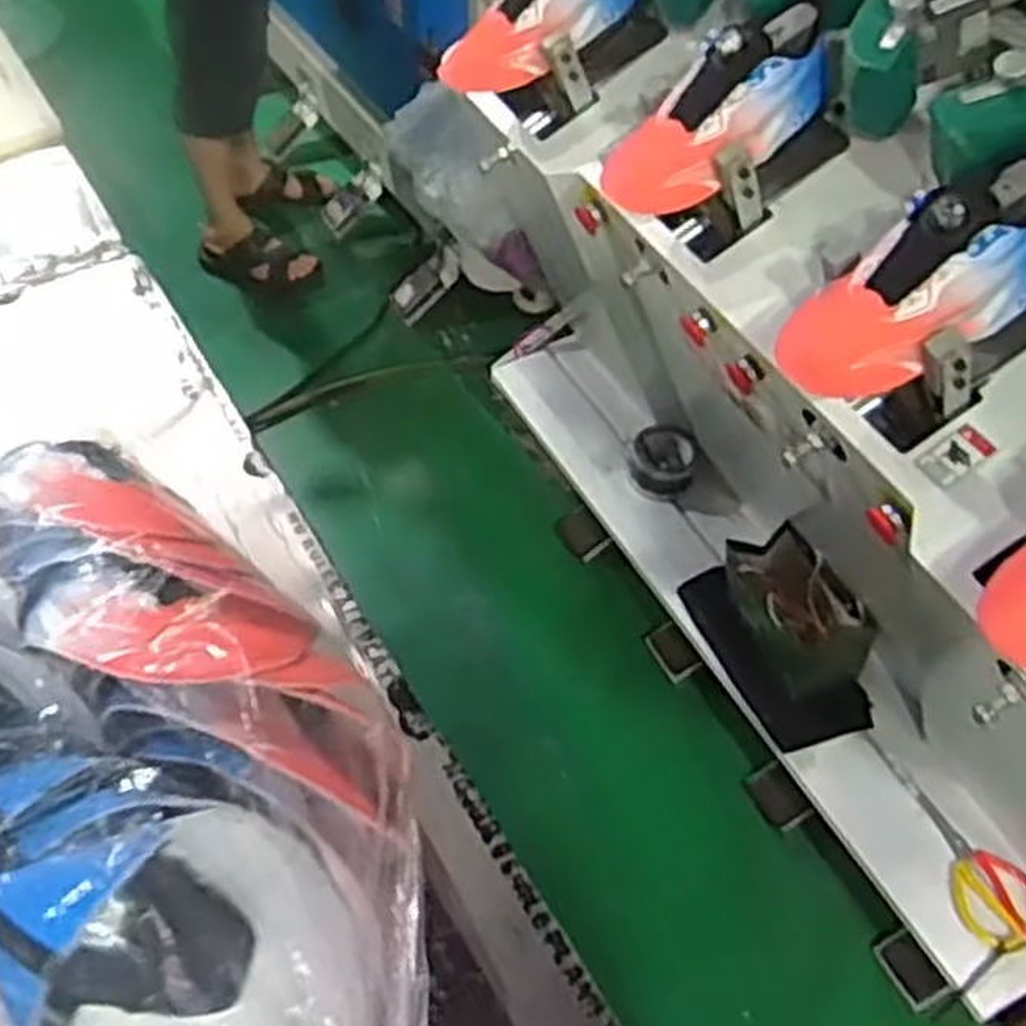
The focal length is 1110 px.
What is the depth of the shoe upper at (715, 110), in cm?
108.6
